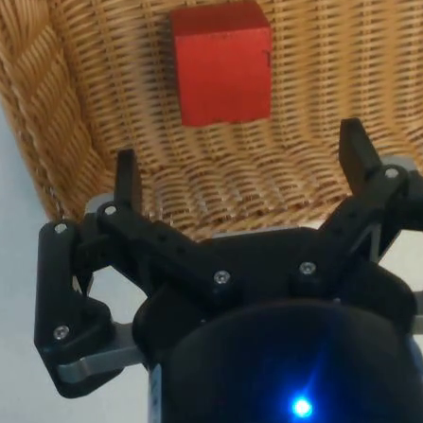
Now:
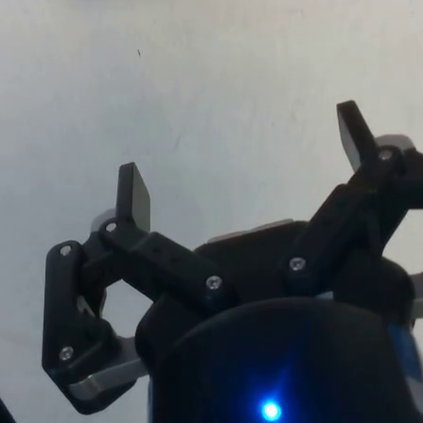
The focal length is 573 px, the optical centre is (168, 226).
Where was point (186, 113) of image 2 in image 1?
hidden
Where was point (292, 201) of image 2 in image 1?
hidden
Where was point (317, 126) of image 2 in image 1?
hidden
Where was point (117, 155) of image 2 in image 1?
hidden
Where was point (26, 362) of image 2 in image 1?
out of view
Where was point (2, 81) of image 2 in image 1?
out of view
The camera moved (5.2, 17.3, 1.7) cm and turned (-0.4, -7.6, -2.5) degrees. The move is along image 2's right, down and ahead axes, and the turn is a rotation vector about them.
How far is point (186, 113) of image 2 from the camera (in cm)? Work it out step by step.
Match in image 1: hidden, so can't triangulate
Depth by eye ~ 48.6 cm
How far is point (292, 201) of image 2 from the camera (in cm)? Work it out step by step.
Match in image 1: hidden, so can't triangulate
Depth by eye ~ 53.5 cm
